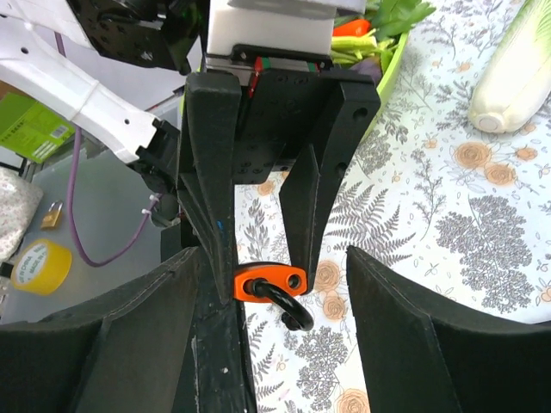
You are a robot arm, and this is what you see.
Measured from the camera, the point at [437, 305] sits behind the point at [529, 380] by 4 cm.
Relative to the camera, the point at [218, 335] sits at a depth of 44 cm.
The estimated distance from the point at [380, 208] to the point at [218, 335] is 27 cm.
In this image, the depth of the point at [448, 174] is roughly 42 cm.
